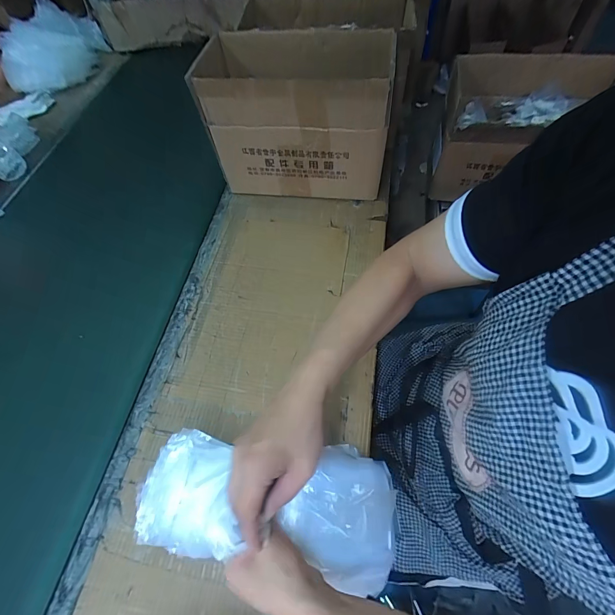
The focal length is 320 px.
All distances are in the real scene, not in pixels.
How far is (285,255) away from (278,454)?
0.41 m

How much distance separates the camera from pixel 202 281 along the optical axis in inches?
23.65

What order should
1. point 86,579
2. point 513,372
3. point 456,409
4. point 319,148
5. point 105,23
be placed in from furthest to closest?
point 105,23, point 319,148, point 86,579, point 456,409, point 513,372

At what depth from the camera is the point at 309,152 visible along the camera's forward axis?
0.58 meters

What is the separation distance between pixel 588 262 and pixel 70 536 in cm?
75.1

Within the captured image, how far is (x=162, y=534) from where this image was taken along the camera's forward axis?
352 millimetres

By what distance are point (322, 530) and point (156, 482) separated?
0.19 m

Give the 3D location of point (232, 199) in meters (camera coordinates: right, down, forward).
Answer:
(-0.162, -0.234, 0.700)

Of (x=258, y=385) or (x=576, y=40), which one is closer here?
(x=258, y=385)

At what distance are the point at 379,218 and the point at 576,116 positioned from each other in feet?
1.39

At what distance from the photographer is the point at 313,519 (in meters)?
0.34

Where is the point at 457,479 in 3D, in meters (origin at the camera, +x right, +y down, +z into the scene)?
(0.163, 0.187, 0.351)

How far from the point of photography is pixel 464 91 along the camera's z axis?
619mm

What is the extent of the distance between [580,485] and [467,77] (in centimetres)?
68.6

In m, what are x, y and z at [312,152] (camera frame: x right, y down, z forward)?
(0.009, -0.278, 0.580)

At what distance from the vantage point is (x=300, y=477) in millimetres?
290

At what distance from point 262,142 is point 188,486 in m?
0.55

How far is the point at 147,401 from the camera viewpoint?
0.50 meters

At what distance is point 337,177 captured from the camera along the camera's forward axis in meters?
0.62

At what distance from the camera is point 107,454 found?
61.6cm

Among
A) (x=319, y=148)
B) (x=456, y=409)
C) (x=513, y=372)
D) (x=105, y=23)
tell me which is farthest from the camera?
(x=105, y=23)

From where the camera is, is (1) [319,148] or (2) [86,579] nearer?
(2) [86,579]

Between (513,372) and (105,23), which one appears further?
(105,23)
